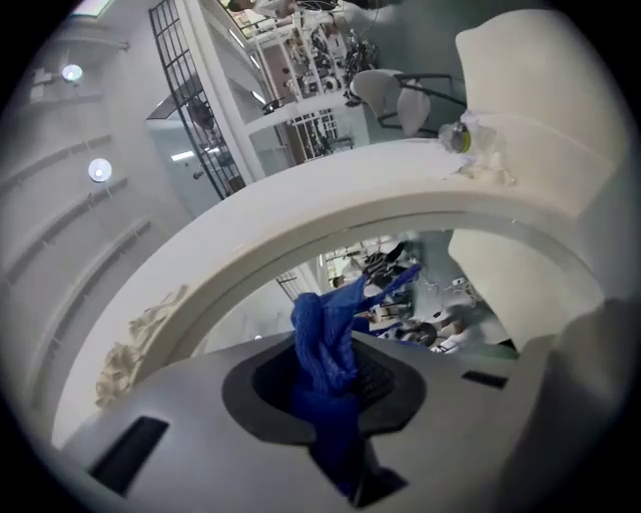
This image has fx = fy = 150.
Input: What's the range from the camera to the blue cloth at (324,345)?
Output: 8.5 cm.
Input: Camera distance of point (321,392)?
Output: 6.9 cm.
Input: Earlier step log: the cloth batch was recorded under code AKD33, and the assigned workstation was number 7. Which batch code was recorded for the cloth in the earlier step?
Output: The recorded batch code was AKD33.
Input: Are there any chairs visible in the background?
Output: Yes, chairs are visible in the background.
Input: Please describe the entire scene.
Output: A fisheye camera looks past a grey and black gripper, where a crumpled blue cloth hangs, toward a white surface with a curved appearance. A crumpled beige material lies on the left part of that surface, and a small clear and yellowish item rests on its upper right part. The background contains white walls, ceiling lights, chairs and a cluttered work area.
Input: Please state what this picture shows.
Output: The picture shows a wide-angle view of a gripper with a bunched blue cloth at its center, in front of a white surface in a bright indoor space.
